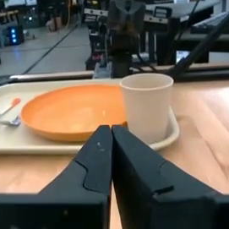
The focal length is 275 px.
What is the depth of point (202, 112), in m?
0.54
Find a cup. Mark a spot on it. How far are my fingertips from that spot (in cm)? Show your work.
Where the fingertips would meet: at (109, 140), depth ≈ 11.0 cm
Cup: at (147, 106), depth ≈ 40.8 cm
Ahead = object depth − fingertip depth = 40.8 − 11.0 = 29.8 cm
Right of the fingertips ≈ 8.4 cm
Down from the fingertips ≈ 0.1 cm
Distance = √(ahead² + right² + down²) = √(29.8² + 8.4² + 0.1²) = 31.0 cm
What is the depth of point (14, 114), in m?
0.64
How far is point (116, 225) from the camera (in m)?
0.31
